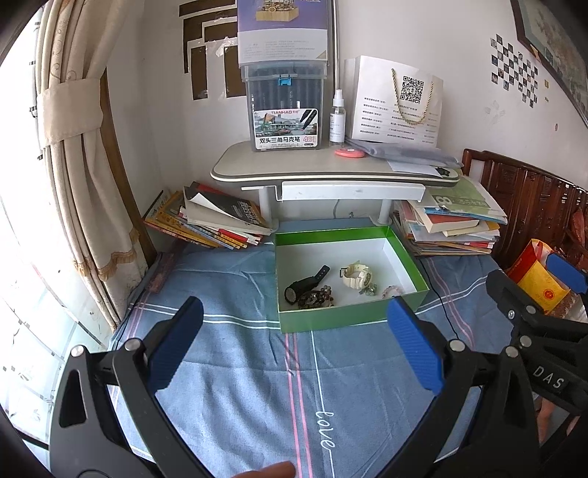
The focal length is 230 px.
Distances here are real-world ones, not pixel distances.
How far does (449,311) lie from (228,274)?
0.502 meters

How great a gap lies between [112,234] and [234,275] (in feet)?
0.929

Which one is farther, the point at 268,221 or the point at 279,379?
the point at 268,221

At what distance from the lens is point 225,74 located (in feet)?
1.432

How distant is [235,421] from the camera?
0.243 m

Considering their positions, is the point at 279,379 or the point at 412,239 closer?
the point at 279,379

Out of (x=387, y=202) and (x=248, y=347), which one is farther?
(x=387, y=202)

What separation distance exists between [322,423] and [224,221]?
1.434 ft

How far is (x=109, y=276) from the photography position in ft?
1.024

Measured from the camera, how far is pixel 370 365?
0.318 metres

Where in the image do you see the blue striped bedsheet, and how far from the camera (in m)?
[239,386], 0.293 m

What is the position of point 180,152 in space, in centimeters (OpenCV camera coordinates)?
(-31.3, -22.7, 54.4)

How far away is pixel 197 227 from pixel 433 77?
26.41 inches

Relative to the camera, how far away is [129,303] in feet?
1.298

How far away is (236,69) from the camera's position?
43.3 cm

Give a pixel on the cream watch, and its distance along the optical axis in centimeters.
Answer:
(357, 276), 46.1 centimeters

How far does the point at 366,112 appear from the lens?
418mm

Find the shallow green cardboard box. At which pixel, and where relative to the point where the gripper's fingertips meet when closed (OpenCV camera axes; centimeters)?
(331, 322), offset (6.5, 11.8, 23.7)

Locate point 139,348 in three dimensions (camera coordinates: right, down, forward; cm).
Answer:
(-5.7, 4.3, 6.2)

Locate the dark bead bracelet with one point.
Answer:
(316, 300)

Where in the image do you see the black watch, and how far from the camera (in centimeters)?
(303, 285), 43.1 centimeters

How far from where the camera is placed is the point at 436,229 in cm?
43.1
